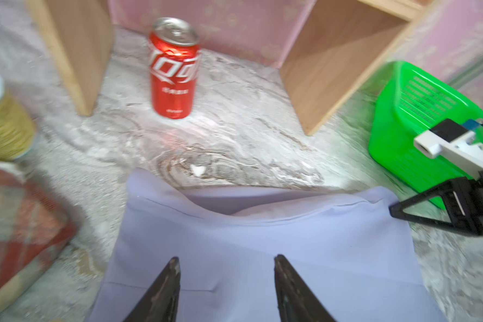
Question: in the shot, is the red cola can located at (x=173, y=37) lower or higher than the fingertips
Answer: higher

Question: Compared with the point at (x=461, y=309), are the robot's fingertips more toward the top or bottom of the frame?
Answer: top

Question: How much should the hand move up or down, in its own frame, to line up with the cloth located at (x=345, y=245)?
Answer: down by 13.0 centimeters

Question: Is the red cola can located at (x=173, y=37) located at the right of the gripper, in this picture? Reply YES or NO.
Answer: NO

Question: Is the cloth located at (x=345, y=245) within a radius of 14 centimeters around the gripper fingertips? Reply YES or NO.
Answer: NO

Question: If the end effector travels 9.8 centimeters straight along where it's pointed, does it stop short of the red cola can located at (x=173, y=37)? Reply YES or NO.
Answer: YES

